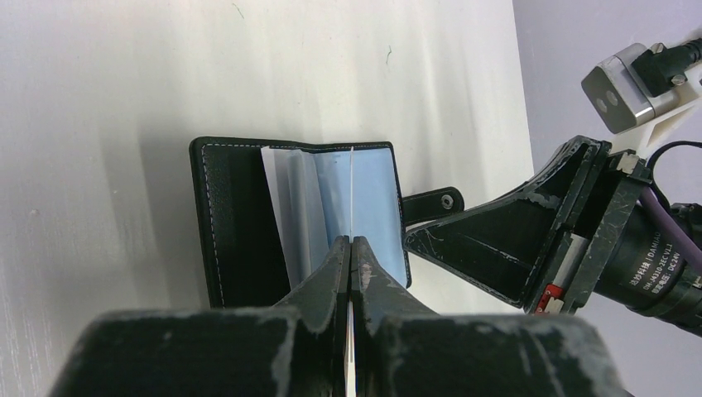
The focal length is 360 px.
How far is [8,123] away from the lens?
10.6 centimetres

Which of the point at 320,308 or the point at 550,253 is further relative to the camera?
the point at 550,253

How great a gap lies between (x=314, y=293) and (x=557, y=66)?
2.108 ft

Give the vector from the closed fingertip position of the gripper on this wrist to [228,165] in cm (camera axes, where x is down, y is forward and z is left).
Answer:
(-3.3, 0.0, 5.2)

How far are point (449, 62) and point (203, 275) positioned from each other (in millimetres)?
303

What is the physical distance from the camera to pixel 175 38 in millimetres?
146

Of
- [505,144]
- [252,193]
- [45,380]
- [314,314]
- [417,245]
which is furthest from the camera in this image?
[505,144]

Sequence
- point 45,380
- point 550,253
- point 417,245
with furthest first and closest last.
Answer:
point 417,245 > point 550,253 > point 45,380

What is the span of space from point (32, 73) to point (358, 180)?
142mm

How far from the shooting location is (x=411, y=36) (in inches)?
11.69

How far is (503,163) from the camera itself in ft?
1.439

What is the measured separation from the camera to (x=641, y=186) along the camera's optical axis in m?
0.169

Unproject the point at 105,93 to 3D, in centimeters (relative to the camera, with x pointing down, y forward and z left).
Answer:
(-3.8, 12.5, 8.9)

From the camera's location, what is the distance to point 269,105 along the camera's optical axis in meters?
0.179

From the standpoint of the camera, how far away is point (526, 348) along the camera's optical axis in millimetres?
31

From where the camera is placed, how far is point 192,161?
14.2 cm

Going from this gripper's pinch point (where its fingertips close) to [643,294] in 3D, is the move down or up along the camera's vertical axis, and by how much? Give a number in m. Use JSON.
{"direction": "down", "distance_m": 0.030}

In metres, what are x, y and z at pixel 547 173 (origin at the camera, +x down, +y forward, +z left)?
(-0.015, 0.195, -0.105)

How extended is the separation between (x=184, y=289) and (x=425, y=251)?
0.474 ft

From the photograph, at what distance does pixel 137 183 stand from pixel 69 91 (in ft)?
0.118

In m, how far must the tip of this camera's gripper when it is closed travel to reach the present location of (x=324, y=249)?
0.034

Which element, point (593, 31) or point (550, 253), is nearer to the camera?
point (550, 253)

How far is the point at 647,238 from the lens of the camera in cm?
17.8

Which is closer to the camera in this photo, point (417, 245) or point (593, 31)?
point (417, 245)

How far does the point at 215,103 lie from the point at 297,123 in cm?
4.6

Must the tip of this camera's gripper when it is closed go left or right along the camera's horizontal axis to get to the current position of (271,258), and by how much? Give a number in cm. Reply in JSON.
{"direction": "left", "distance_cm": 3.6}

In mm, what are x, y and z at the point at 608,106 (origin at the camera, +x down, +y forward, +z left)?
(-55, 209, -149)
